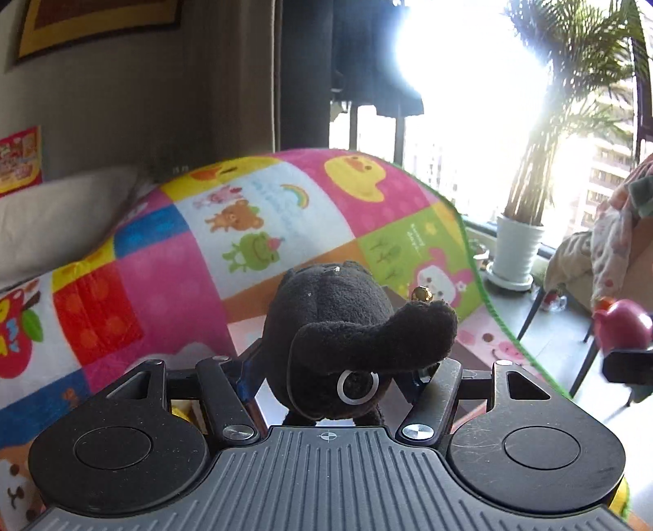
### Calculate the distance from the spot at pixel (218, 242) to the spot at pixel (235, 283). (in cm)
Estimated: 5.3 cm.

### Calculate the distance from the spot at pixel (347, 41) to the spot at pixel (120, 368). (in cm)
Estimated: 158.6 cm.

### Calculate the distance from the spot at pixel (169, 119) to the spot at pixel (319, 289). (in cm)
Estimated: 110.0 cm.

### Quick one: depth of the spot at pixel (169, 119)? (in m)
Maybe 0.888 m.

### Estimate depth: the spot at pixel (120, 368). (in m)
Depth: 0.277 m.

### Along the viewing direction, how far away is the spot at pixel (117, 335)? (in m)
About 0.279 m.

